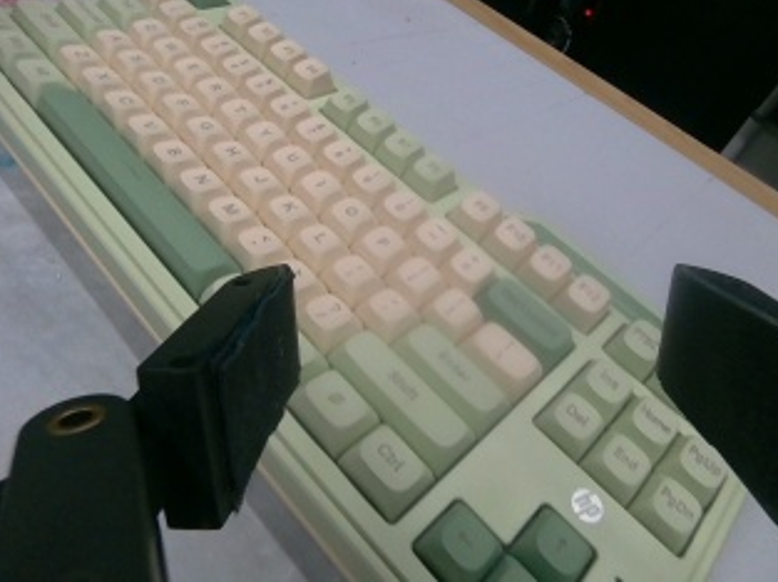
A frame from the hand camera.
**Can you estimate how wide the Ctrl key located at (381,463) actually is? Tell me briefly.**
Around 21 millimeters, I'd say.

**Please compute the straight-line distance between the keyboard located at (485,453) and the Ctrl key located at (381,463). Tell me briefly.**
Looks like 34 millimeters.

